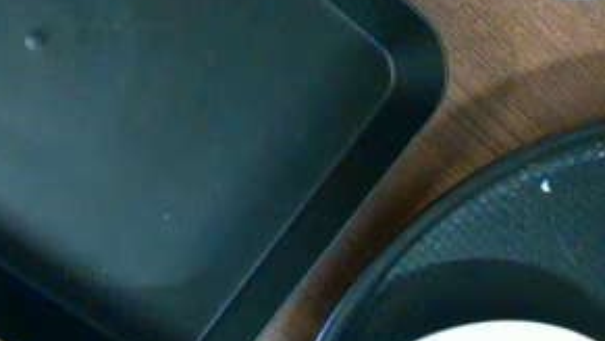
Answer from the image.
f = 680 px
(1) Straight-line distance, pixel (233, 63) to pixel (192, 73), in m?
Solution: 0.017 m
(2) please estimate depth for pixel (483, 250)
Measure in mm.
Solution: 301 mm
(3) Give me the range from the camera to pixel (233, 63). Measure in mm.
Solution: 282 mm
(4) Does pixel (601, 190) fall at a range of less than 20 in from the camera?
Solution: yes
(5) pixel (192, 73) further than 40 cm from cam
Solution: no
